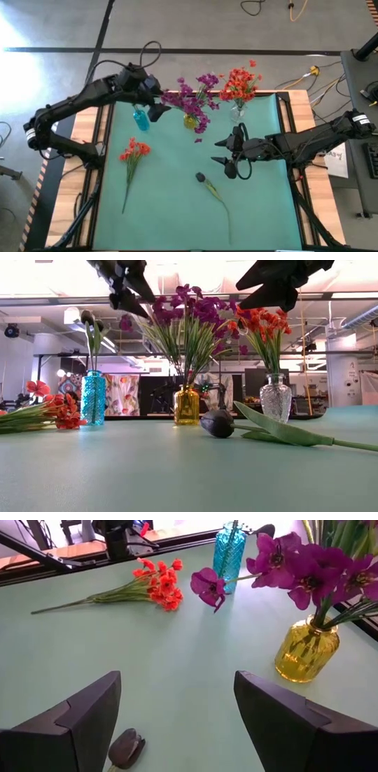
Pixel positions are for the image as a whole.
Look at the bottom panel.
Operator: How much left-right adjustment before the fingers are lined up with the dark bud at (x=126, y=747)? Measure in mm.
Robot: 52 mm to the left or so.
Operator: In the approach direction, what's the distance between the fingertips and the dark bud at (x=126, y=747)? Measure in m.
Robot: 0.107 m forward.
